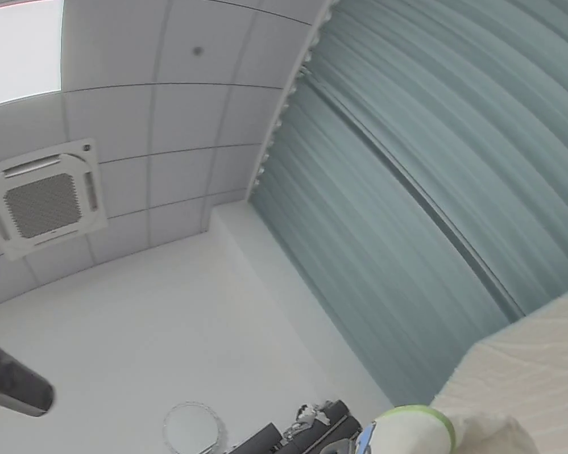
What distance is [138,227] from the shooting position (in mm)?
2947

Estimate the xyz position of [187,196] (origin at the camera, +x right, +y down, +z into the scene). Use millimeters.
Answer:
(-979, -324, 3045)

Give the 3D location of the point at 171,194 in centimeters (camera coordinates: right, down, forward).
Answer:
(-109.0, -33.8, 290.9)

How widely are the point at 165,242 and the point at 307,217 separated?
1675mm

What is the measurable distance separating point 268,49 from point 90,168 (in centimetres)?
161.4

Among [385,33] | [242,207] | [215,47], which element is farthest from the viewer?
[242,207]

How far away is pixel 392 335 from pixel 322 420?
3.119 ft

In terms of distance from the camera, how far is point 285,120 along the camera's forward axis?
282.6 centimetres

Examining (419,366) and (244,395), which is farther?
(244,395)

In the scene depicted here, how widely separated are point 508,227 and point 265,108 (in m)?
2.24

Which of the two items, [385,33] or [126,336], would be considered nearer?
[385,33]

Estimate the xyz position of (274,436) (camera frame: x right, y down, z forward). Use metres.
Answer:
(-0.144, 1.588, 1.935)

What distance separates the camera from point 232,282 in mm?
3206

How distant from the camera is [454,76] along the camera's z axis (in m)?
1.50

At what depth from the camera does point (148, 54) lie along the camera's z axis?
1832 mm

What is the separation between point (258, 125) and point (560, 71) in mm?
2412

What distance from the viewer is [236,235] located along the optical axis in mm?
3230

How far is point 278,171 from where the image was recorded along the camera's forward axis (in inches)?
119.96

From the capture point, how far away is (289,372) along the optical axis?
8.731 feet

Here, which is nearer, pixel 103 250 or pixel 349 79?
pixel 349 79

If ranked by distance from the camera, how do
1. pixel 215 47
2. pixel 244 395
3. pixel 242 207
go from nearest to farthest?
pixel 215 47 → pixel 244 395 → pixel 242 207

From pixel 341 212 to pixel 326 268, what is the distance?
58.0 cm

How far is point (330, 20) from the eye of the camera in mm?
2180
